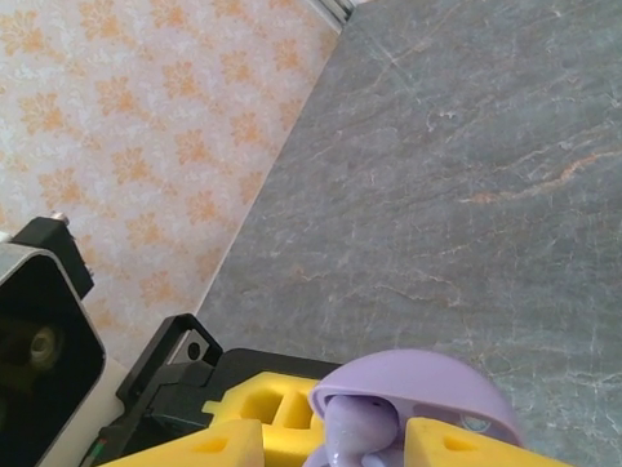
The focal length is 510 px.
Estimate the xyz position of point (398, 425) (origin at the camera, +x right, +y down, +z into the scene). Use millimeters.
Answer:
(19, 42, 108)

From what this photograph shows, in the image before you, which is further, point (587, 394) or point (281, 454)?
point (587, 394)

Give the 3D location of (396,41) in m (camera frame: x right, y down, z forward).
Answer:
(0.115, -0.256, 0.677)

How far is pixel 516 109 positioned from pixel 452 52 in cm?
14.6

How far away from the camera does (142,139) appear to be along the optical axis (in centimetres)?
73.0

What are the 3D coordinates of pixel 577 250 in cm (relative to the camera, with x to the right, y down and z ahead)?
(20.0, 1.3, 36.7)

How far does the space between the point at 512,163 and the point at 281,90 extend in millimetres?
487

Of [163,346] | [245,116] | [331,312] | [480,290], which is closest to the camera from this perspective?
[163,346]

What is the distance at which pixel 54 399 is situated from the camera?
4.43 inches

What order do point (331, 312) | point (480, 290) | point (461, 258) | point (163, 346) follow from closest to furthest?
1. point (163, 346)
2. point (480, 290)
3. point (461, 258)
4. point (331, 312)

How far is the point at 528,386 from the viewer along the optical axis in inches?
13.67

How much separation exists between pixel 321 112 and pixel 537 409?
51.2cm

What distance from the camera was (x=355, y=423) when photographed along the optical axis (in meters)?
0.106

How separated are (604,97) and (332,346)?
1.087ft

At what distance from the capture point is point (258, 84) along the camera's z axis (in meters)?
0.816

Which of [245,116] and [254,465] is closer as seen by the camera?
[254,465]

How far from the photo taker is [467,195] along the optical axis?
1.536ft

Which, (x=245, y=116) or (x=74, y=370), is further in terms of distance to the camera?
(x=245, y=116)

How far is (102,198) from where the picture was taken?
2.336ft

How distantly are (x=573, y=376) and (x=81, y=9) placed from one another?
690mm

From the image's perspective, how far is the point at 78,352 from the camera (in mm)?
118

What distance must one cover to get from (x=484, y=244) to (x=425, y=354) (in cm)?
34.7

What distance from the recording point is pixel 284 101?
2.776 ft
